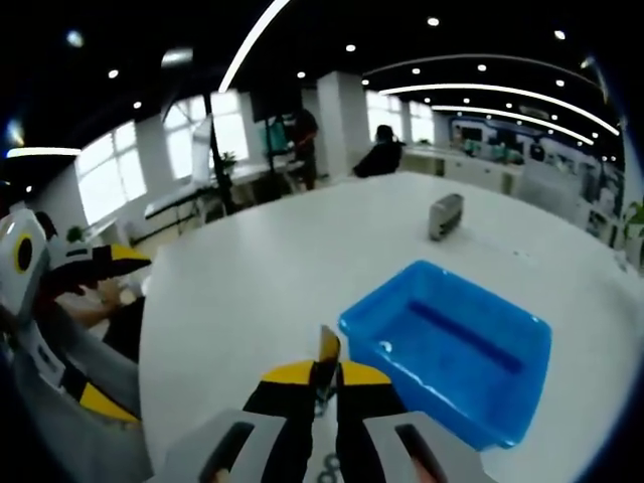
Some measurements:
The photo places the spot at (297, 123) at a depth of 2.1 m.
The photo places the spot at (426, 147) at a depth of 3.9 m.
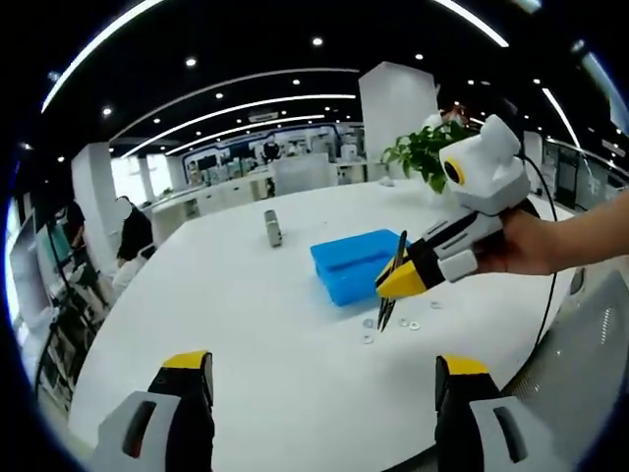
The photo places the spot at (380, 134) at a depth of 2.9 m.
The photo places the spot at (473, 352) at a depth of 0.2 m.
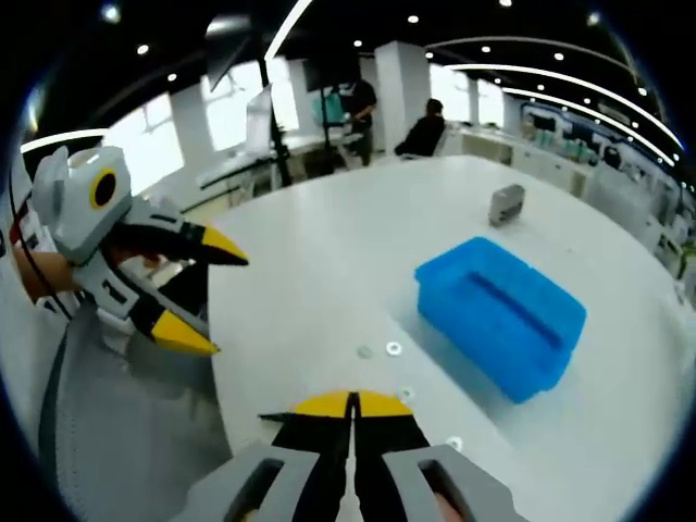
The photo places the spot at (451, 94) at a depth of 3.5 m.
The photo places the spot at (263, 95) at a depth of 0.6 m.
